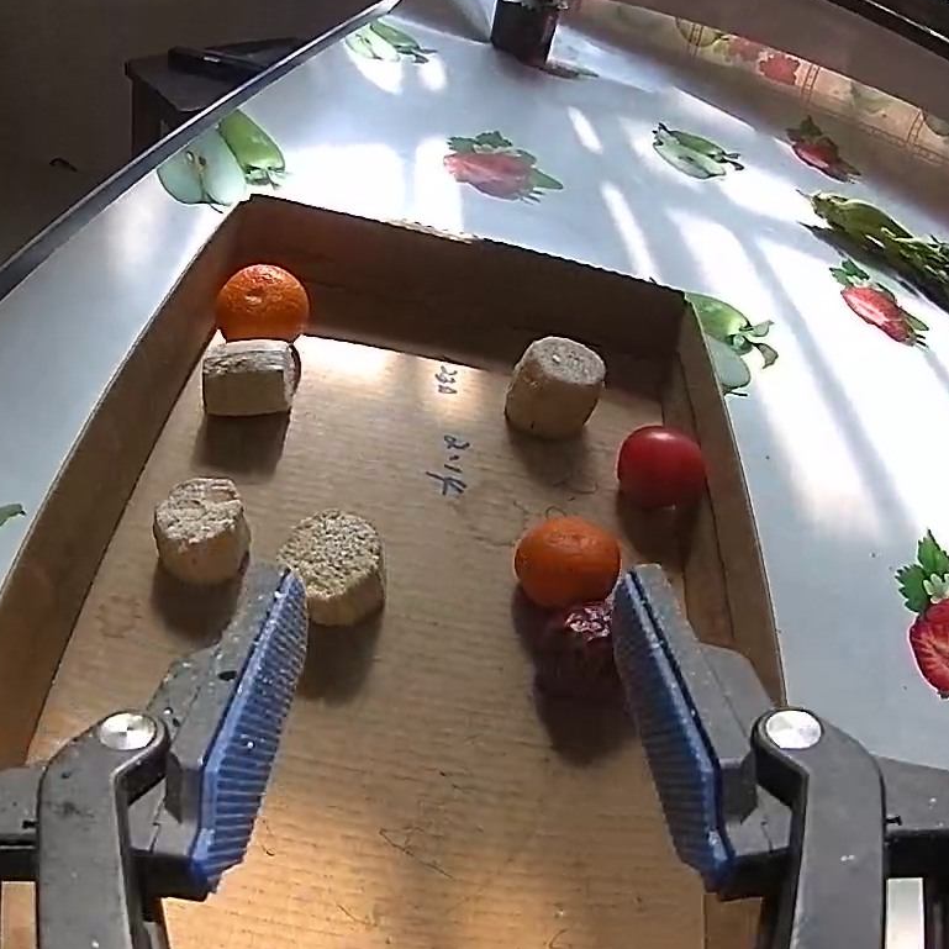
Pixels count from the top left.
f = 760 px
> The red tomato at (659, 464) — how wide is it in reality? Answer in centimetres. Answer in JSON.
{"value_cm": 3.2}
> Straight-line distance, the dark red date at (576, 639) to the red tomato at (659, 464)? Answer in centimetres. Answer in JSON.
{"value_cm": 8.0}
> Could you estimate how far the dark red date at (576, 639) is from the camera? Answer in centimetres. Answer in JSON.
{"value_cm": 20.3}
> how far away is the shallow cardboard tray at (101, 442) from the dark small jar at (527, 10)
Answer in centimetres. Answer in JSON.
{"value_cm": 53.8}
